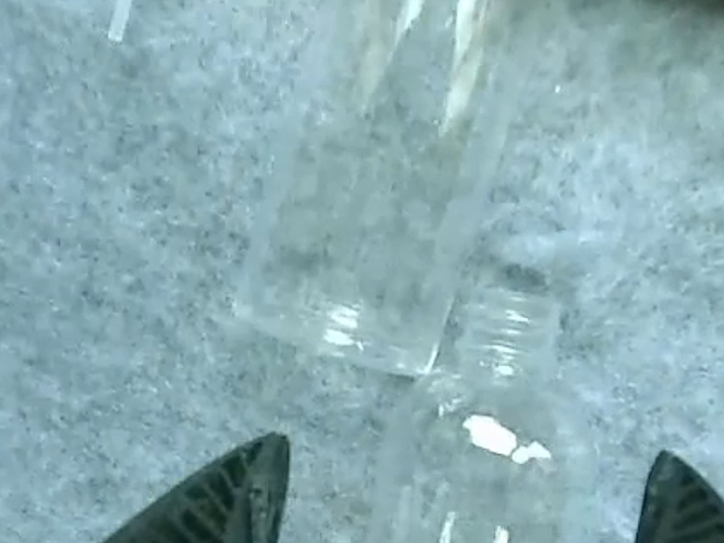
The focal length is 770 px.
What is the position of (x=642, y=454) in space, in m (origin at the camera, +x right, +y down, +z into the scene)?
(0.060, 0.039, 0.166)

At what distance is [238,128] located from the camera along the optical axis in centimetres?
18.1

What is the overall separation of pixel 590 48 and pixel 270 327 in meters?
0.09

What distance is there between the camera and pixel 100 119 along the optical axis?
0.19m

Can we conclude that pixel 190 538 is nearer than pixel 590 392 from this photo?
Yes

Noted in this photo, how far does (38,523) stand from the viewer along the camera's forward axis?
0.630 feet

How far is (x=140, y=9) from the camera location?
7.27 inches

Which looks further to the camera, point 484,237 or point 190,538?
point 484,237

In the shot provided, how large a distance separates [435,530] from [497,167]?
0.271ft

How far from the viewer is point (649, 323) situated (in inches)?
6.50

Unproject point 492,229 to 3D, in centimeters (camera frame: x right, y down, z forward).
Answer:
(2.9, -0.9, 17.1)

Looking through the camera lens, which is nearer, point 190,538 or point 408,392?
point 190,538

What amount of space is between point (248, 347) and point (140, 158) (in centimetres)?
5.2

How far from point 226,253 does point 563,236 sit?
0.08m

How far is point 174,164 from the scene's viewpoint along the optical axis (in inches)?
7.24

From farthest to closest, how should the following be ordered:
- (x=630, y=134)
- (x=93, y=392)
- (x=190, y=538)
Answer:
(x=93, y=392) → (x=630, y=134) → (x=190, y=538)

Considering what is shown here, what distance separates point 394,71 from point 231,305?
0.07 metres

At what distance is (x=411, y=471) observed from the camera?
0.17 meters

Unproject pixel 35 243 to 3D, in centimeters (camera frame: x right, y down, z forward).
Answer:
(-8.0, -0.7, 19.1)

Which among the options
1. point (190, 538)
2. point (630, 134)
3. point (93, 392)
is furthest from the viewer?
point (93, 392)

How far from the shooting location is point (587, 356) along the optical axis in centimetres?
16.7

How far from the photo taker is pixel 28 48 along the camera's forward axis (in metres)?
0.19

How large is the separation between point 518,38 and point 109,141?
0.319ft
